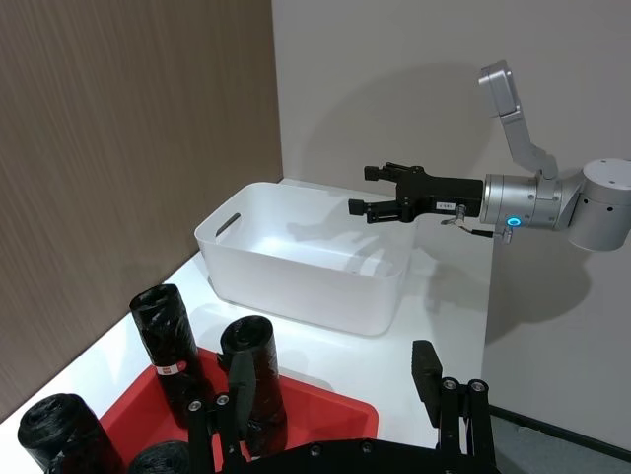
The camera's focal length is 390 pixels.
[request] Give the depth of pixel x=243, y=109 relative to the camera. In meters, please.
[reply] 0.742
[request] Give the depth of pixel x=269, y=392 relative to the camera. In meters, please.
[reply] 0.354
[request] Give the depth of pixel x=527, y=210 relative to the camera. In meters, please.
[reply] 0.413
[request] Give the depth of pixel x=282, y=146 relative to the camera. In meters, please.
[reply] 0.911
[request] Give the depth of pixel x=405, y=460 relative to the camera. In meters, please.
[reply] 0.138
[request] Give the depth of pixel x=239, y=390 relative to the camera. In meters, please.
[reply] 0.169
